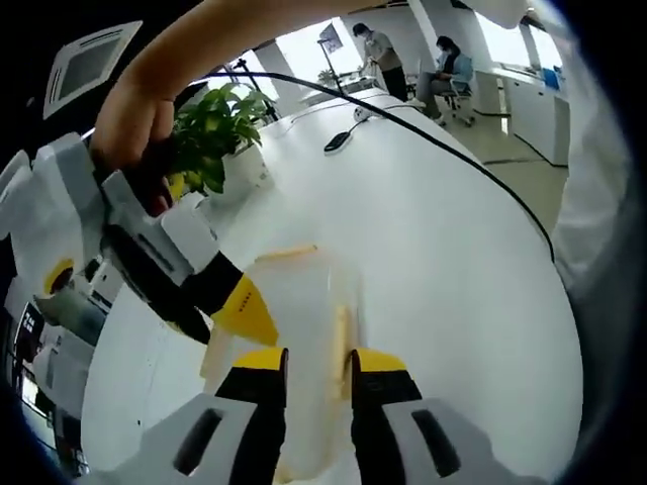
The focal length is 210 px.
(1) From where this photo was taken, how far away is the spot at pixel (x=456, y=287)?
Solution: 17.4 cm
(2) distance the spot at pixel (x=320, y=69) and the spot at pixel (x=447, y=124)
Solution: 228.7 cm
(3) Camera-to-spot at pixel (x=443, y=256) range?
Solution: 20.2 cm
